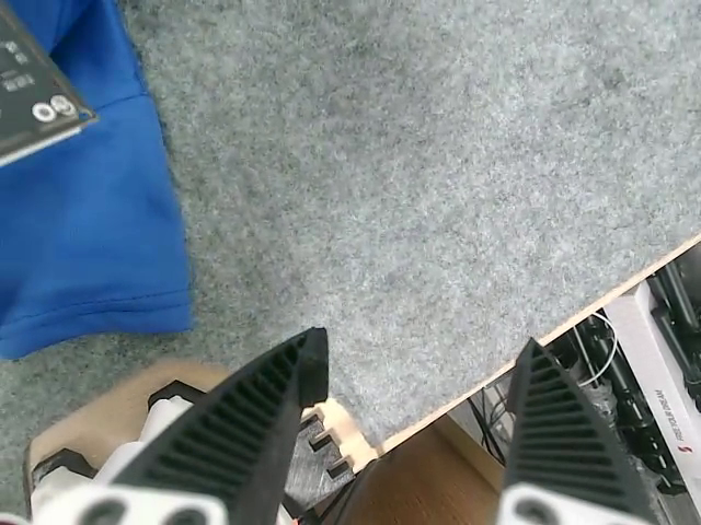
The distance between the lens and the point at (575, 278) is 26.8 cm.
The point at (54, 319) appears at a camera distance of 20.5 cm.
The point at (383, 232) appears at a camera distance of 23.8 cm.
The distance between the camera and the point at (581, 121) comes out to 25.8 cm.
